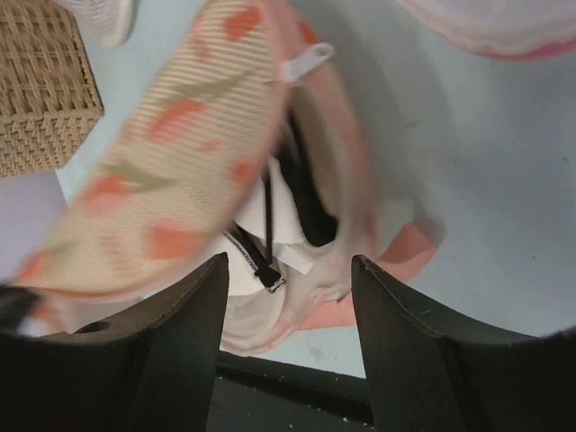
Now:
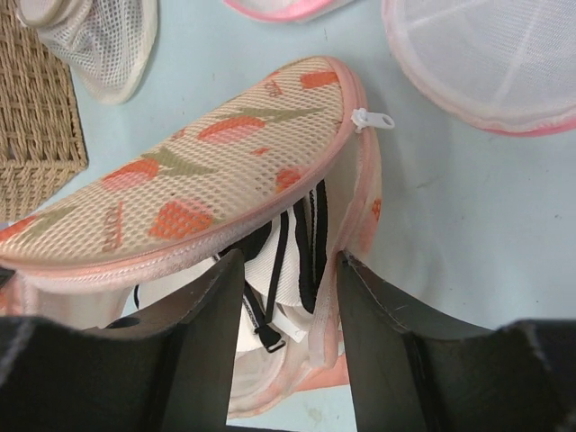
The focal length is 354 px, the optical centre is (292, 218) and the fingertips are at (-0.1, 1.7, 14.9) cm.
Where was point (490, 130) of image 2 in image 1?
[482, 53]
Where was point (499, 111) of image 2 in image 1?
[492, 27]
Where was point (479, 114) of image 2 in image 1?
[468, 33]
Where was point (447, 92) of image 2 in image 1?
[432, 6]
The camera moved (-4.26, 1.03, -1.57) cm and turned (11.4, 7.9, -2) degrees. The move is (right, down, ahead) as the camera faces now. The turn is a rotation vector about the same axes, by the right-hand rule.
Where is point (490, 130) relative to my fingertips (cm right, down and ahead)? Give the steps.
Same point in image 1: (482, 53)
Lens distortion: small
Without the rotation = (482, 53) rotated by (-11.4, -7.9, 2) degrees = (417, 144)
Parallax in x = 417 − 490 = -73 px
Pixels from centre = 417 − 292 = 125 px
Depth = (focal length × move right − pixels from centre × move ahead) / parallax = (354 × (-4.26) − 125 × (-1.57)) / (-73) = (-1508.04 − (-196.25)) / (-73) = -1311.79 / (-73) = 18.0 cm
Right of the camera ≈ 10.3 cm
Down from the camera ≈ -4.5 cm
From the fingertips = (right, down, depth) − fingertips = (10.3, -4.5, 18.0) − (-0.1, 1.7, 14.9) = (10.4, -6.2, 3.1) cm
If I closed now, would that point be between the fingertips? no
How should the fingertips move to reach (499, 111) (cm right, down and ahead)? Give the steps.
Same point in image 1: (492, 27)
Lens distortion: small
Without the rotation = (492, 27) rotated by (-11.4, -7.9, 2) degrees = (424, 124)
Parallax in x = 424 − 499 = -75 px
Pixels from centre = 424 − 292 = 132 px
Depth = (focal length × move right − pixels from centre × move ahead) / parallax = (354 × (-4.26) − 132 × (-1.57)) / (-75) = (-1508.04 − (-207.24)) / (-75) = -1300.8 / (-75) = 17.3 cm
Right of the camera ≈ 10.3 cm
Down from the camera ≈ -5.3 cm
From the fingertips = (right, down, depth) − fingertips = (10.3, -5.3, 17.3) − (-0.1, 1.7, 14.9) = (10.4, -7.0, 2.4) cm
If I closed now, would that point be between the fingertips? no
